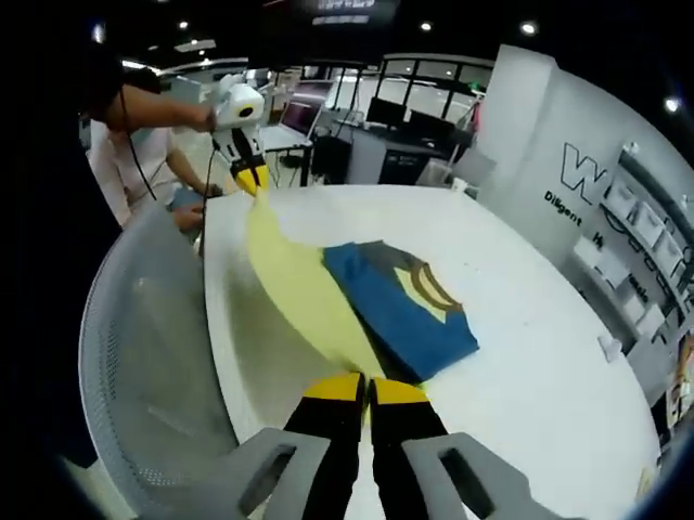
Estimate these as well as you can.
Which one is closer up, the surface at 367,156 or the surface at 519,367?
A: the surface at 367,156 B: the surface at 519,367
B
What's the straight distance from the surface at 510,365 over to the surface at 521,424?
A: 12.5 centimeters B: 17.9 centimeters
A
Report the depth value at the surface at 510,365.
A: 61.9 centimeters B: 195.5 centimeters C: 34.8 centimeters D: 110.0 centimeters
C
